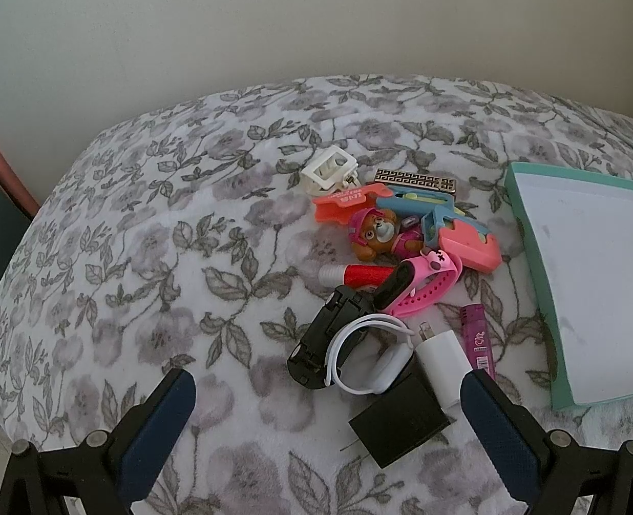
The surface at (211, 317) — depth?
(a) 17.4 cm (b) 26.3 cm
Answer: b
How far is the toy dog at (379, 234) from where the picture was taken?
(a) 11.9 cm (b) 24.2 cm
Answer: b
Range to the floral blanket at (123, 257)?
(a) 16.6 cm (b) 33.6 cm (c) 68.1 cm
Answer: b
Would the surface at (459, 481) be farther from the viewpoint than the purple lighter at (479, 337)?
(a) Yes (b) No
Answer: b
